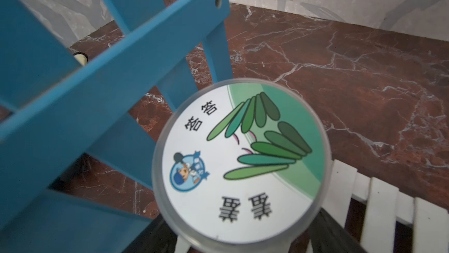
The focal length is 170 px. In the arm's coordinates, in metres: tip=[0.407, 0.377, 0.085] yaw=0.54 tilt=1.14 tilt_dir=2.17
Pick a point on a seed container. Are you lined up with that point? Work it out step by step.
Seed container: at (241, 167)
Going straight down, the gripper lands at: (244, 213)
Offset right in the image ≈ 0.002 m
Offset up in the image ≈ 0.011 m
Image right, in the arm's axes = (cos(yaw), sin(yaw)) = (cos(0.54), sin(0.54)) = (0.858, 0.514)
Image up, in the arm's axes = (-sin(yaw), cos(yaw)) = (-0.514, 0.858)
Move = offset right · image right + offset up · image up = 0.002 · (0.858, 0.514) + 0.011 · (-0.514, 0.858) = (-0.004, 0.010) m
Target = tip + move = (0.407, 0.377) + (-0.004, 0.010) = (0.403, 0.387) m
Distance to move = √((-0.004)² + 0.010²) = 0.011 m
Lined up (within 0.02 m)? 0.011 < 0.02, so yes
